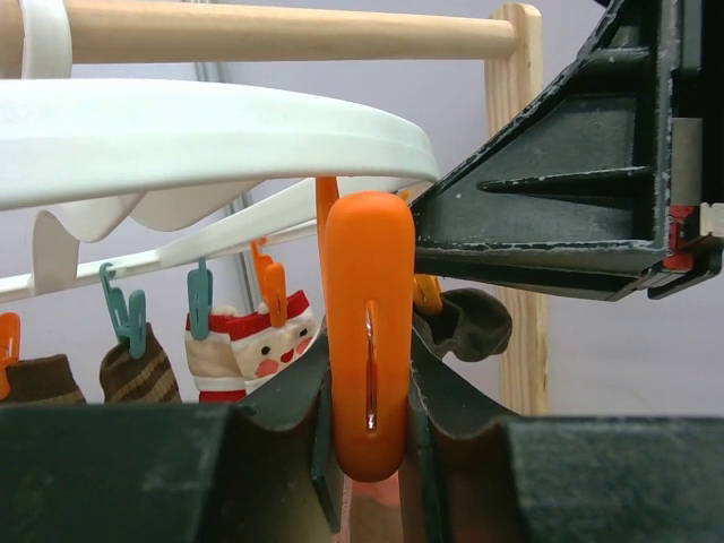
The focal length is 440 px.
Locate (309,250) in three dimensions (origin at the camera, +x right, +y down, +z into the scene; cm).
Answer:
(-8.4, -3.1, 64.1)

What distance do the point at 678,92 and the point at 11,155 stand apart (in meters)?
0.154

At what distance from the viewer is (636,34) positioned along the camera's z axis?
0.438 feet

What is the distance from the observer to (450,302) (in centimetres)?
18.6

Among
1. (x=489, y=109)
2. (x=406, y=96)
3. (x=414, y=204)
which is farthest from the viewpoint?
(x=406, y=96)

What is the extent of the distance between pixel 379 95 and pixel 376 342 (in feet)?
1.638

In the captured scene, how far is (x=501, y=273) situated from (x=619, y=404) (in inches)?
15.77

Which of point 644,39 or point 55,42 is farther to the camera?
point 55,42

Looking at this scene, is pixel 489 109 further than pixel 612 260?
Yes

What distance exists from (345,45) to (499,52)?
0.141 metres

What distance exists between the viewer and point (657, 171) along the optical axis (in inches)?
4.44

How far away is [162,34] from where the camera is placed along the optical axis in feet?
0.692

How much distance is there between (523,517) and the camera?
0.121 ft

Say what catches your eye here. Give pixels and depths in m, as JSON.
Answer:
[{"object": "dark sock", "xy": [470, 322], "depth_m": 0.184}, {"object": "Santa sock", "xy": [255, 341], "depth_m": 0.335}, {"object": "orange peg", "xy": [368, 341], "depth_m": 0.084}]

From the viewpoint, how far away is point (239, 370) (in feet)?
1.133

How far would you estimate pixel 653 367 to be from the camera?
16.80 inches

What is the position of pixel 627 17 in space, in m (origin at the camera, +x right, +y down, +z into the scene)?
(0.080, -0.078, 0.134)

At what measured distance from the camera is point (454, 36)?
0.312 meters
